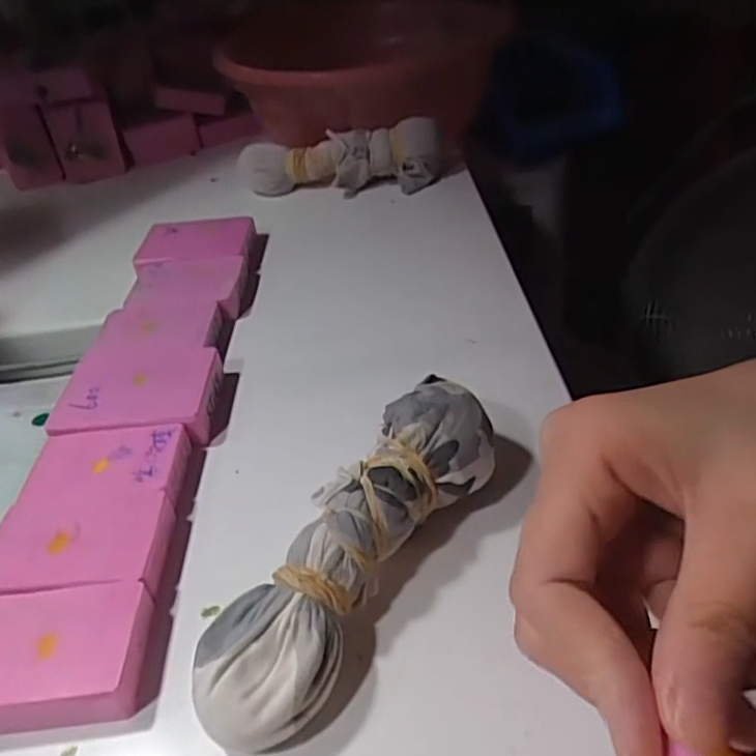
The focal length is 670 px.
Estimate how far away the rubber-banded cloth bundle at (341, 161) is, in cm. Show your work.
Edges: (242, 180), (442, 150)
True size: about 16.8 cm
Size in pixels = sqrt((442 - 242)^2 + (180 - 150)^2) = 202 px
Distance = focal length * true size / size in pixels = 670 * 16.8 / 202 = 55.7 cm
